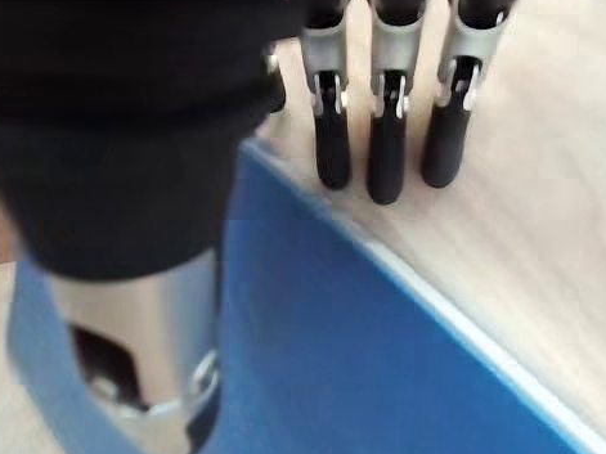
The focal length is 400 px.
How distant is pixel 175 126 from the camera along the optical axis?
0.066 m

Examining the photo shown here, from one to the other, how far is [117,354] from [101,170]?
4.7cm

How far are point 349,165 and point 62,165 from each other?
5.07 inches

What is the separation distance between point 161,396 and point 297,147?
0.127 m

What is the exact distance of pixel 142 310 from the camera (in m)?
0.088

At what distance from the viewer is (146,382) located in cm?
9.8

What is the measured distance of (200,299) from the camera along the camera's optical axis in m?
0.094

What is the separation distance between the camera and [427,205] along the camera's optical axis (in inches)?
6.94

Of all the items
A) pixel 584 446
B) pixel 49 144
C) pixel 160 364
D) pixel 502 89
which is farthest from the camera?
pixel 502 89

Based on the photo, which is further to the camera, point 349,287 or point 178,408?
point 349,287

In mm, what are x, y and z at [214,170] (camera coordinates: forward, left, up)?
(76, 17, 11)

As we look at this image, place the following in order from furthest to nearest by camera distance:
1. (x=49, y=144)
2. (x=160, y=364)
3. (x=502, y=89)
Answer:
(x=502, y=89), (x=160, y=364), (x=49, y=144)

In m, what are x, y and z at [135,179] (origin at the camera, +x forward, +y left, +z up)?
(0.070, 0.029, 0.008)

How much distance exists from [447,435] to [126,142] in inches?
5.31

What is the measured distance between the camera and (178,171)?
7.2 cm

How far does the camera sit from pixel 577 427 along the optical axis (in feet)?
0.504

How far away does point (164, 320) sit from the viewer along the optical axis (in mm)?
91

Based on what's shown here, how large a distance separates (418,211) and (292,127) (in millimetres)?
73

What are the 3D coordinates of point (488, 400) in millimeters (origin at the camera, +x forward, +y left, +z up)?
(132, -60, -56)

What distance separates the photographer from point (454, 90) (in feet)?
0.465

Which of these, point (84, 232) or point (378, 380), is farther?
point (378, 380)

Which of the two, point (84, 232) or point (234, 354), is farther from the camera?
point (234, 354)
